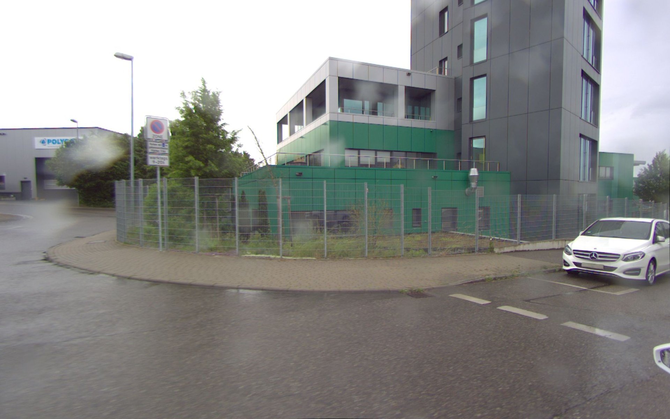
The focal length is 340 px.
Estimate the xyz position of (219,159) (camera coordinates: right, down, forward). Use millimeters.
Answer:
(-4465, -1904, 13025)

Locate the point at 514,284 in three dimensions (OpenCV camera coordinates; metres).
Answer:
(3.89, 1.52, 7.56)

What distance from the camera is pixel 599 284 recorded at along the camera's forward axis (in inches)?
322

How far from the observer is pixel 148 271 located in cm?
747

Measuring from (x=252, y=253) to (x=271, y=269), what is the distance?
1800 mm

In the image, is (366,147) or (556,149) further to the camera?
(366,147)

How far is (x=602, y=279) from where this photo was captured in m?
8.27

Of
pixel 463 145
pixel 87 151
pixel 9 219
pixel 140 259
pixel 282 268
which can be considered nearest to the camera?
pixel 282 268

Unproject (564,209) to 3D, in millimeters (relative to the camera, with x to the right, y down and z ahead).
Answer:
(9937, -97, 15079)

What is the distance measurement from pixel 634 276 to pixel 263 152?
35.4 feet

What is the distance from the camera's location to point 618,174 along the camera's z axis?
43.7 metres

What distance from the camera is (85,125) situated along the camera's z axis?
39519mm

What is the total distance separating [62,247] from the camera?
10653 mm

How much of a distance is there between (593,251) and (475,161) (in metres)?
15.3

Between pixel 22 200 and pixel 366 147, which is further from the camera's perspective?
pixel 22 200

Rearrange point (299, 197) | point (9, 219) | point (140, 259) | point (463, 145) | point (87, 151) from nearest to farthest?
point (140, 259) → point (299, 197) → point (9, 219) → point (463, 145) → point (87, 151)

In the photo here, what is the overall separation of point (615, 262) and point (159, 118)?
12399 millimetres

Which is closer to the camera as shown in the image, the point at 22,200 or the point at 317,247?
the point at 317,247

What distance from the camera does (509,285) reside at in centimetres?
737

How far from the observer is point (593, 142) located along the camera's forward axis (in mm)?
27467

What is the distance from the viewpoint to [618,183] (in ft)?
144

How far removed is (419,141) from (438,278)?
20.8 metres

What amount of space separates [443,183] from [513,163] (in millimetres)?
5689
